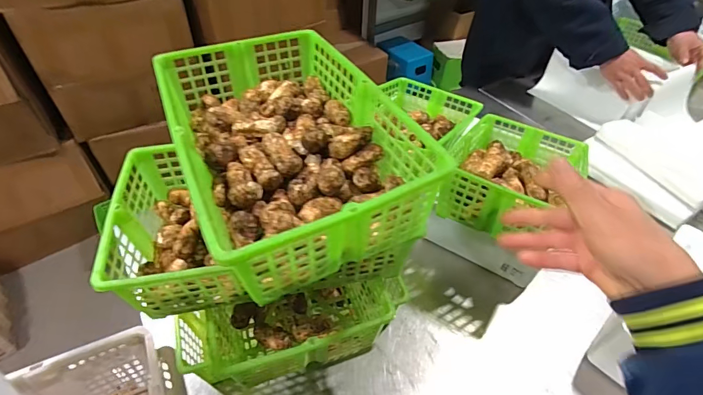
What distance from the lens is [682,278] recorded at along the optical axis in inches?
9.71

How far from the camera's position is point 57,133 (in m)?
1.411

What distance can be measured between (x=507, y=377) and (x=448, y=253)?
0.253 metres

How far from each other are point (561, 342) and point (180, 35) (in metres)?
1.479

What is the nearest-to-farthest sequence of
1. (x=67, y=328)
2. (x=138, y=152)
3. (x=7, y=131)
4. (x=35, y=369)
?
(x=138, y=152), (x=35, y=369), (x=7, y=131), (x=67, y=328)

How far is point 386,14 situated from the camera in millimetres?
2216

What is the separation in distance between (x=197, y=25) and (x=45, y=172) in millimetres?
818

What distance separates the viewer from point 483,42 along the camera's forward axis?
121.4cm

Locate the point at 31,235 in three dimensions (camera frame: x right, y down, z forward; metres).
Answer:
(-1.300, 0.155, 1.566)

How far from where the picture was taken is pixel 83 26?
1.239 m

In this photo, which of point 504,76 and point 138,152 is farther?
point 504,76

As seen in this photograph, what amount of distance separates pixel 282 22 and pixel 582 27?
1055 millimetres

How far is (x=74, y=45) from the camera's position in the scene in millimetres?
1260

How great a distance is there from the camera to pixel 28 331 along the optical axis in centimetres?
142.6

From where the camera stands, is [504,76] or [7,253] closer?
[504,76]

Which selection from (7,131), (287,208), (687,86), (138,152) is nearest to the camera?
(287,208)

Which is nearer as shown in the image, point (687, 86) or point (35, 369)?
point (35, 369)

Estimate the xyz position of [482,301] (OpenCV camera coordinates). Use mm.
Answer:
(259, 205, 762)

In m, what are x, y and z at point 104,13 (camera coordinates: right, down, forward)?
(-0.797, -0.594, 1.242)

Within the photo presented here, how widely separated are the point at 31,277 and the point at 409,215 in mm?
1791

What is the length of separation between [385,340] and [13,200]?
1.605 metres

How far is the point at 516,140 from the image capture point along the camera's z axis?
2.794 ft

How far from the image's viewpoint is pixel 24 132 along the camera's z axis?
4.450 ft
